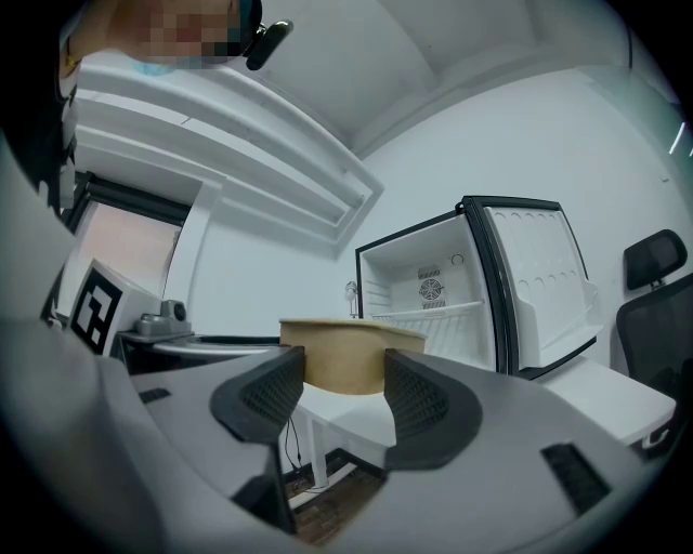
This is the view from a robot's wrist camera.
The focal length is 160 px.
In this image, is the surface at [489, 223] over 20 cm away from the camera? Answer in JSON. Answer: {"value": true}
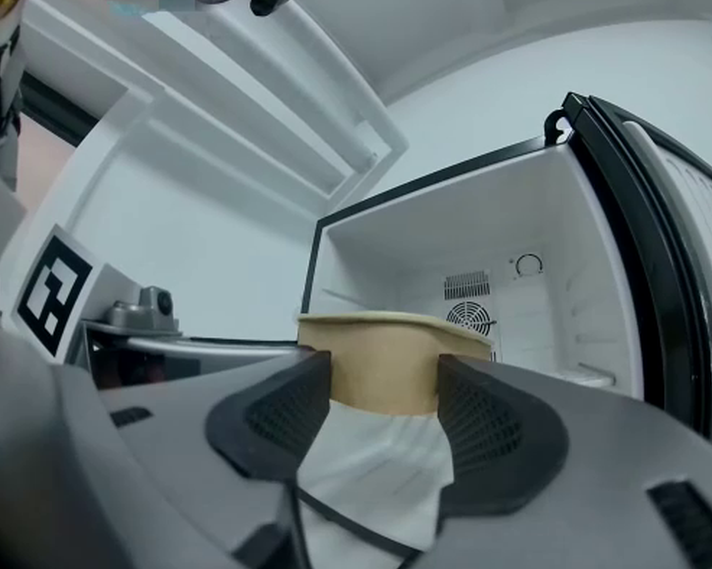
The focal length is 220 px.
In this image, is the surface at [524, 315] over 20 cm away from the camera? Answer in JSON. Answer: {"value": true}
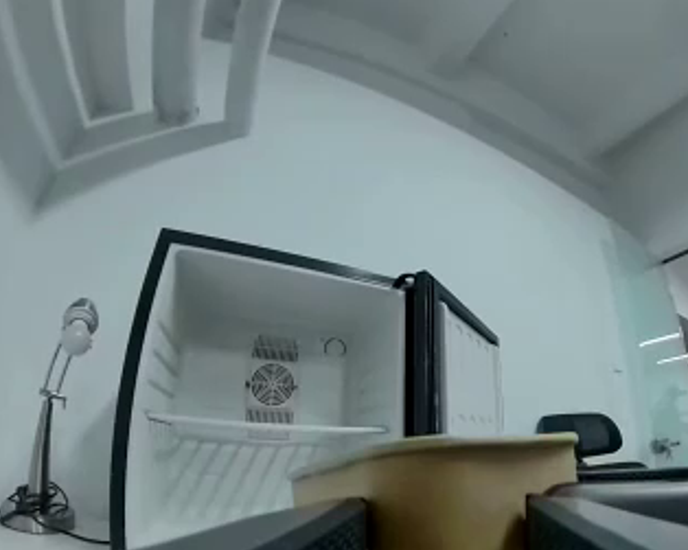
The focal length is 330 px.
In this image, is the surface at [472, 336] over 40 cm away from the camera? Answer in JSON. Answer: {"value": true}
